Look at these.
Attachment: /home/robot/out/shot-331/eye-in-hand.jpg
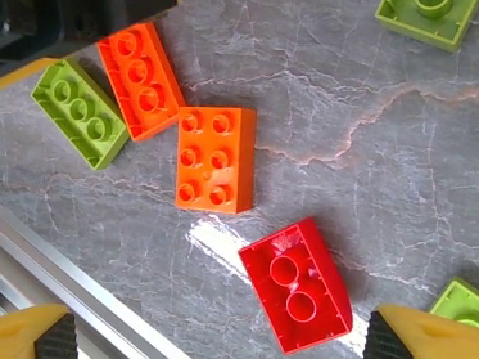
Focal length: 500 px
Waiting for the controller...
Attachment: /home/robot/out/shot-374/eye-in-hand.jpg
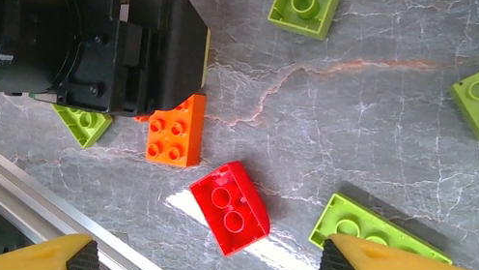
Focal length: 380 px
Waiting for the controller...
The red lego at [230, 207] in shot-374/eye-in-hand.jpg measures 35mm across.
